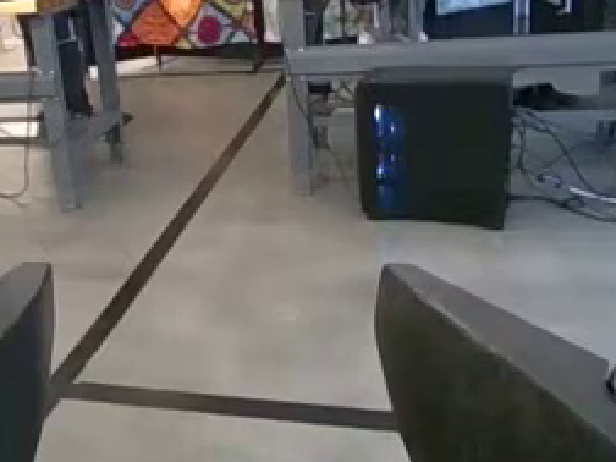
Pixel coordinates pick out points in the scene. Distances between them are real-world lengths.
**Question:** How far is point 69,282 located from point 57,37? Roughly is fine.
**Answer:** around 106 cm

**Question:** How far is point 196,228 located from point 519,309? Roughly is fine.
**Answer:** around 108 cm

**Question:** How far is point 573,277 located from point 580,94? Roughly is fine.
**Answer:** around 91 cm

**Question:** checking depth order, point 57,37 or point 573,277 nearer the camera?
**Answer:** point 573,277

